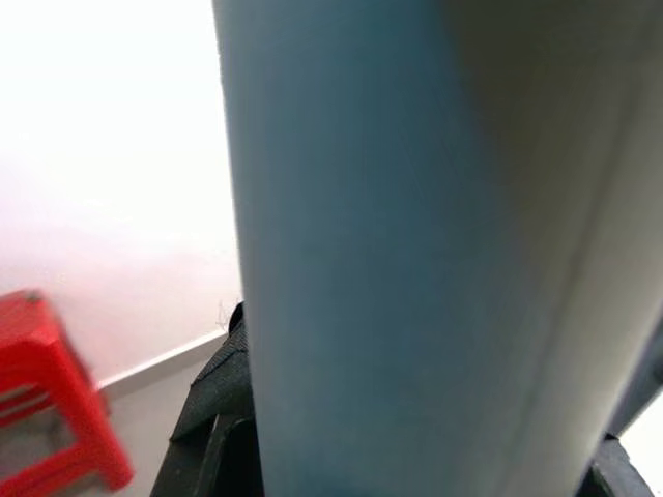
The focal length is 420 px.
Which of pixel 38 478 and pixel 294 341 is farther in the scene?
pixel 38 478

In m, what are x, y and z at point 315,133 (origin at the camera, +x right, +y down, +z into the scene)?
(-0.002, -0.011, 0.042)

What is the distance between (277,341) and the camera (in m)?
0.055

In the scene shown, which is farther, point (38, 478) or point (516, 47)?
point (38, 478)

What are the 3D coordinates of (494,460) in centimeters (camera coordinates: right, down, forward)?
(2.3, 3.0, 5.7)

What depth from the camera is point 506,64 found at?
3.8cm

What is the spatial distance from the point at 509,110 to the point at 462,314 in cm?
2.2

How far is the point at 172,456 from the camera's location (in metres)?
0.063

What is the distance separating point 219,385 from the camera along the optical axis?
2.78 inches

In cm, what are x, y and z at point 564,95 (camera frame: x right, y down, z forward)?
(2.2, -1.4, 3.9)

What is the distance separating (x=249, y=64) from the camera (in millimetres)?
44

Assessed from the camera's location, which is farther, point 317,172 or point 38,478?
point 38,478

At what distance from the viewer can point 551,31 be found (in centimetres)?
3.7

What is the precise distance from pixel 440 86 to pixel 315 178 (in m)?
0.015

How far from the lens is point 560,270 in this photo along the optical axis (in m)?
0.046

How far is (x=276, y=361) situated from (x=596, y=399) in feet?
0.147

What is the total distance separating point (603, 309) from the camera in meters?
0.050

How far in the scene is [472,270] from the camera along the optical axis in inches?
1.76

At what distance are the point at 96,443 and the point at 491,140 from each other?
116.1 cm

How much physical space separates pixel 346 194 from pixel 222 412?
43mm

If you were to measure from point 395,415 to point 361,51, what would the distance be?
0.141 feet
